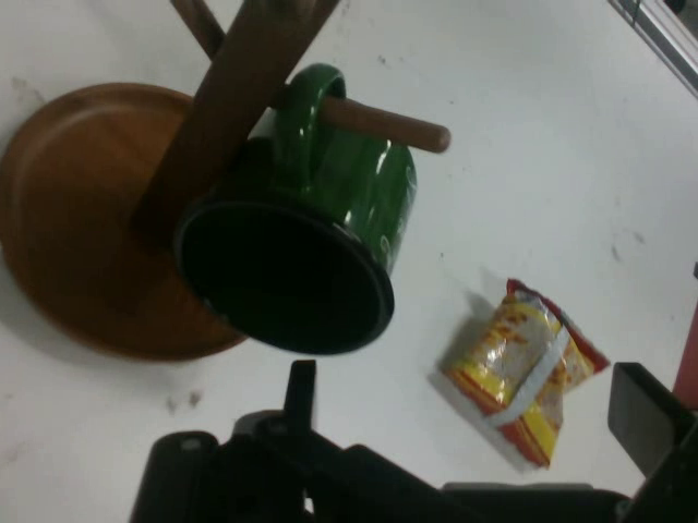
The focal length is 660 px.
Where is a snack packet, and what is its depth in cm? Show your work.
Pixel: (520, 377)
Endpoints: (489, 425), (570, 319)
Apparent size = sqrt((570 - 489)**2 + (425 - 319)**2) = 133 px
Actual size ~ 8.0 cm
Distance from the camera = focal length * actual size / apparent size = 660 * 8.0 / 133 = 39.7 cm
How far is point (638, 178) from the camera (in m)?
0.556
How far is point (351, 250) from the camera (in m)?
0.226
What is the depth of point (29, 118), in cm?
30.9
